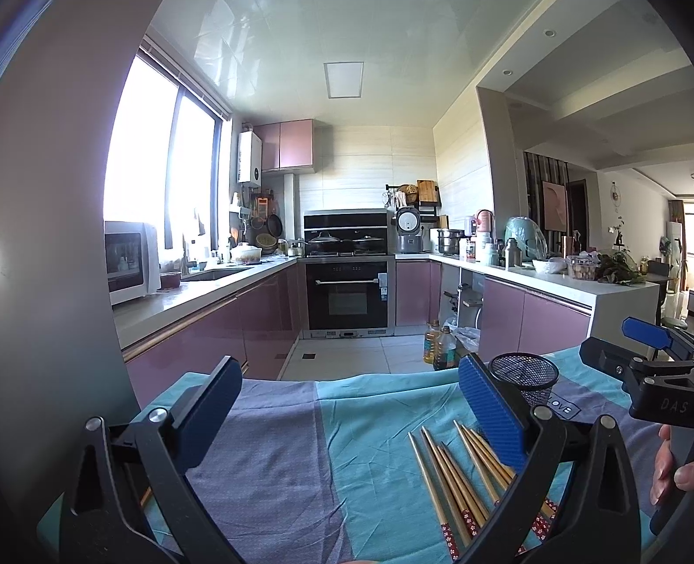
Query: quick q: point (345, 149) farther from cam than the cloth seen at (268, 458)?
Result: Yes.
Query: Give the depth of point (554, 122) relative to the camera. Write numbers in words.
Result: Six feet.
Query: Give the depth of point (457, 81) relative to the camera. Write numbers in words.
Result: Six feet.
